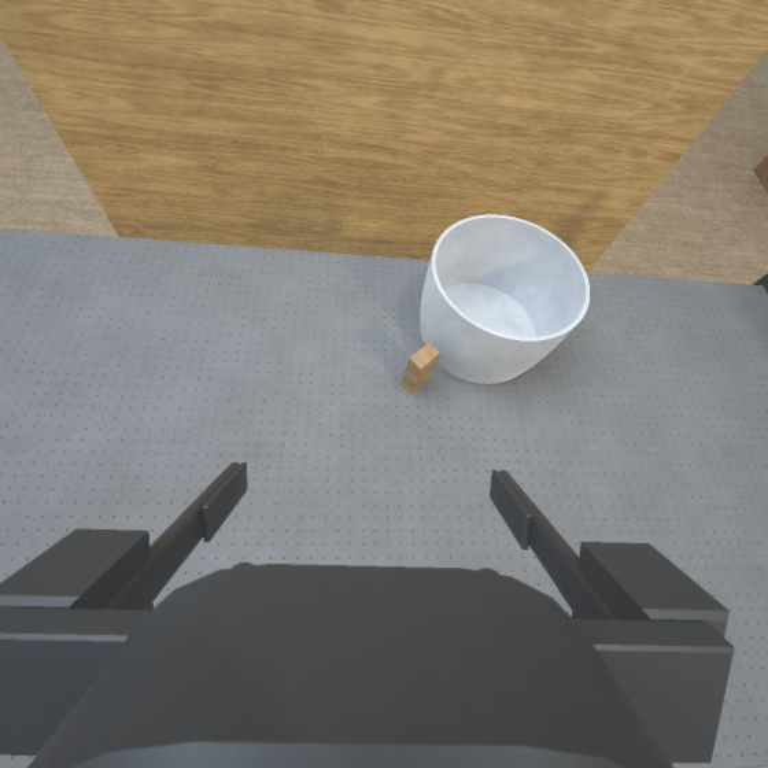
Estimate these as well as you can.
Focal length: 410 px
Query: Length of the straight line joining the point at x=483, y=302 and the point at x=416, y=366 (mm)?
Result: 164 mm
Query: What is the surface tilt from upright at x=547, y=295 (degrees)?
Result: 5 deg
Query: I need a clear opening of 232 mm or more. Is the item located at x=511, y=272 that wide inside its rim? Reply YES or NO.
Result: NO
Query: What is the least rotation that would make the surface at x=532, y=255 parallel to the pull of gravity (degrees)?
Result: 2 deg
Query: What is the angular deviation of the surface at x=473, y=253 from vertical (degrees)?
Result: 4 deg
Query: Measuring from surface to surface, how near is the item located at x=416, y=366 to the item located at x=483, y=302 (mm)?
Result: 16 mm
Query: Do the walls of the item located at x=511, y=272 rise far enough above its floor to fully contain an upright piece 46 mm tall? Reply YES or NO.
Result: YES
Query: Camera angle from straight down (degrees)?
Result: 28 deg
